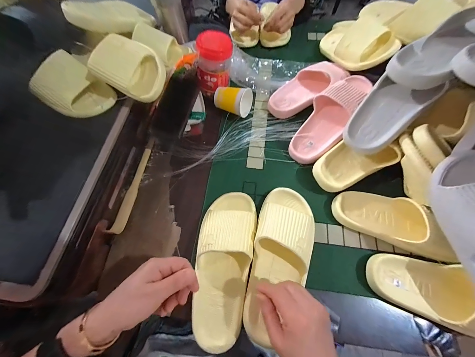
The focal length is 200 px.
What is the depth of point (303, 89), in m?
0.485
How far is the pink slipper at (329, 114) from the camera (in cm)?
47.0
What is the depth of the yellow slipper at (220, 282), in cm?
35.8
